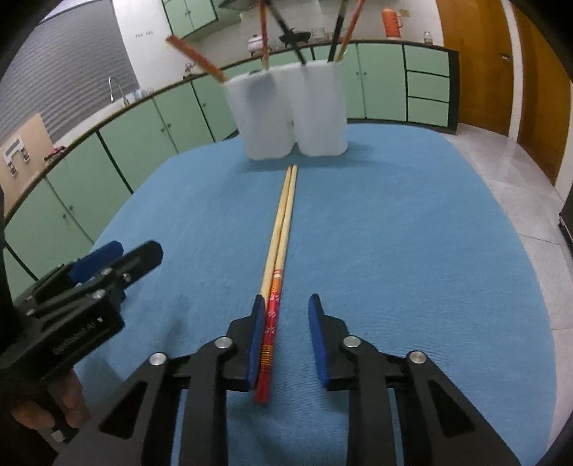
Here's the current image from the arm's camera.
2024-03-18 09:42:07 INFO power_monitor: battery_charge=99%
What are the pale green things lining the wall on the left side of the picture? Kitchen cabinets
Which is closer to the camera if you compare the spot at pixel x=309, y=81 and the blue worktop at x=412, y=233? Looks like the blue worktop at x=412, y=233.
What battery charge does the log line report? The log line reports a battery charge of 99%.
Depth-wise, the spot at pixel x=256, y=90 or the spot at pixel x=244, y=304: which comes first? The spot at pixel x=244, y=304, I think.
What's the depth to the white holder at x=290, y=111? It's roughly 232 millimetres from the lens.
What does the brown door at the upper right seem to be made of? It seems to be made of wood.
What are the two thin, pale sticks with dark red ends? A pair of chopsticks
The chopsticks at x=280, y=252 or the spot at pixel x=227, y=320, which one's closer? The spot at pixel x=227, y=320 is closer to the camera.
